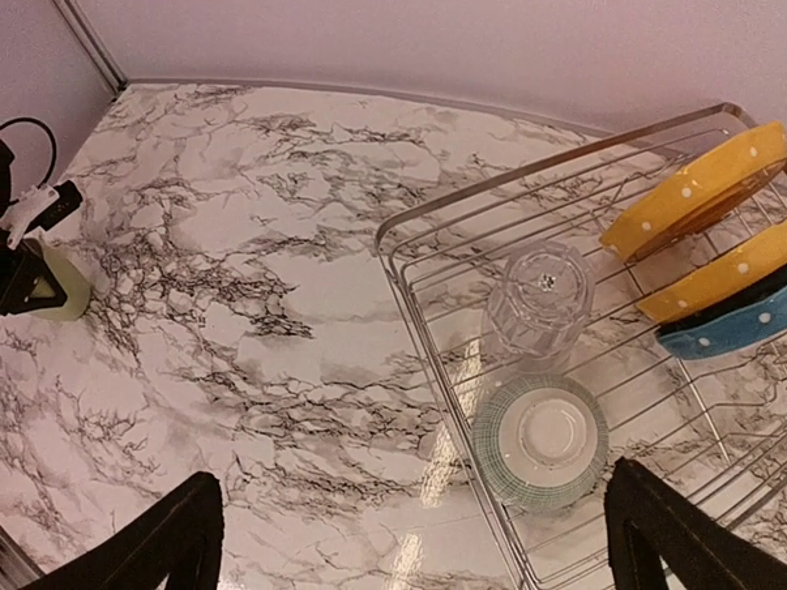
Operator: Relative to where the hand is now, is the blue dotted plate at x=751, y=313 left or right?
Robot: right
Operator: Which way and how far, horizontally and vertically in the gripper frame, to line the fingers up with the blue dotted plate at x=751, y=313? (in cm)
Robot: right 20.5 centimeters, down 2.8 centimeters
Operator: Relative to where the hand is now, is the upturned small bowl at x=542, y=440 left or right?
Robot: right
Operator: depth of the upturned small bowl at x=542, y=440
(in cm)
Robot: ~27.6 centimeters
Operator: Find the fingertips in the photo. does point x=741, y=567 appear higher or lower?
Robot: lower
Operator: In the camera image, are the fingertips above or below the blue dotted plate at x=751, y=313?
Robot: below
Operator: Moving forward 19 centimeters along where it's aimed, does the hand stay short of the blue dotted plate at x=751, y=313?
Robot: nope
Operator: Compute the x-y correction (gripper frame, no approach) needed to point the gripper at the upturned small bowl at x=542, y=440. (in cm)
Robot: right 8.9 centimeters, down 13.2 centimeters
